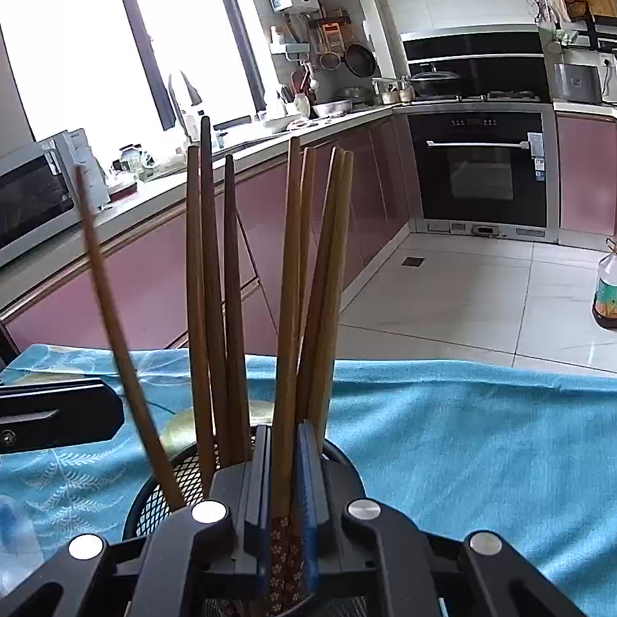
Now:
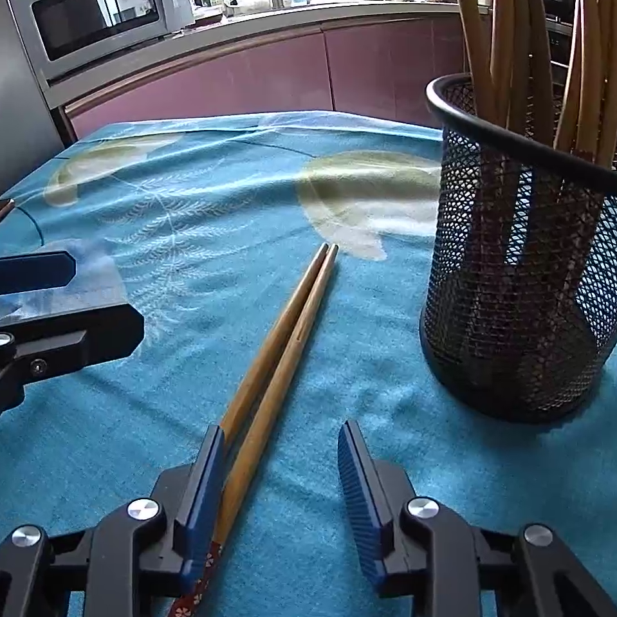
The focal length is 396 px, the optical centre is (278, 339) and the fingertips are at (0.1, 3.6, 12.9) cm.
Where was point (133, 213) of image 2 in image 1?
[44, 478]
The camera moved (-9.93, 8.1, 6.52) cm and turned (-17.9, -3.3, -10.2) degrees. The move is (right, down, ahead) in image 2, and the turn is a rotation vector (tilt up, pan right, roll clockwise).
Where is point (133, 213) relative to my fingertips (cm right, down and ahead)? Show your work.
Match in image 1: (44, 478)
Lens distortion: too large to triangulate
Depth ≈ 26.3 cm
Right of the camera ≈ -10.5 cm
Down from the camera ≈ -9.2 cm
From the fingertips = (right, down, depth) − fingertips = (-10.5, -9.2, 26.3) − (0.1, 3.6, 12.9) = (-10.6, -12.8, 13.4) cm
Between the fingers? no
